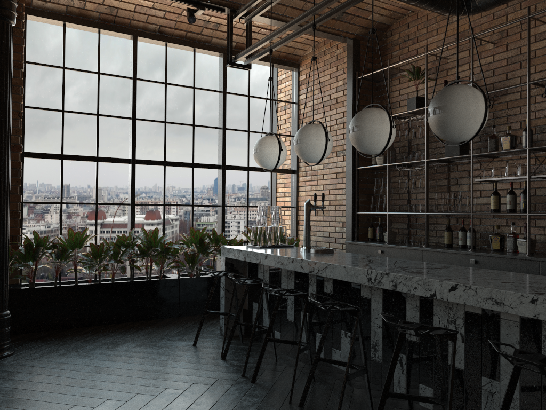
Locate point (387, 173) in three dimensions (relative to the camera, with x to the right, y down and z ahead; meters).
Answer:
(1.47, -0.41, 6.07)

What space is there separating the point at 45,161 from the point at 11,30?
1680 millimetres

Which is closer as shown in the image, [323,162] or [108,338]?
[108,338]

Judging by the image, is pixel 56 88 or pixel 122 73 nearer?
pixel 56 88

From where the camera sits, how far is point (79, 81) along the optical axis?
562 centimetres

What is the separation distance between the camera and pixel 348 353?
341cm

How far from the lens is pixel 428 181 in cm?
508

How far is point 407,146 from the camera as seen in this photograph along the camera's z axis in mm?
5822

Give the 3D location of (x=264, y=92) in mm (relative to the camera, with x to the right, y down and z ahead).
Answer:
(-129, -1649, 6914)

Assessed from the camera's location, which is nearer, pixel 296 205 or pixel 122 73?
pixel 122 73

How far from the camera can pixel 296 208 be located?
710 cm

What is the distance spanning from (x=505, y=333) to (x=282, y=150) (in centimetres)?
265

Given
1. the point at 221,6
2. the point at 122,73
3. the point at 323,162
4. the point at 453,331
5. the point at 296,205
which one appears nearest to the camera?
the point at 453,331

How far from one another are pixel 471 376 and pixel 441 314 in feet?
1.17

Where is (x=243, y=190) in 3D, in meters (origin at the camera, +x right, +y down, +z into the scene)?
(-0.41, -0.20, 6.73)

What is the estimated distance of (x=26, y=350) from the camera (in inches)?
166

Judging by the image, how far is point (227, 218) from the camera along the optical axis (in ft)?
21.6

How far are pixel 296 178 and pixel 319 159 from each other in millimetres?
3104

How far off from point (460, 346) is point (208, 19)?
4.95 m

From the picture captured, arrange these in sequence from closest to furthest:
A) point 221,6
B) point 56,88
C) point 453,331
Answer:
point 453,331, point 221,6, point 56,88

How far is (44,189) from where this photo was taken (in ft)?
17.8

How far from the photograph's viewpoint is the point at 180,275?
5955mm

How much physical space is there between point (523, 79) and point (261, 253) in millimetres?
3017
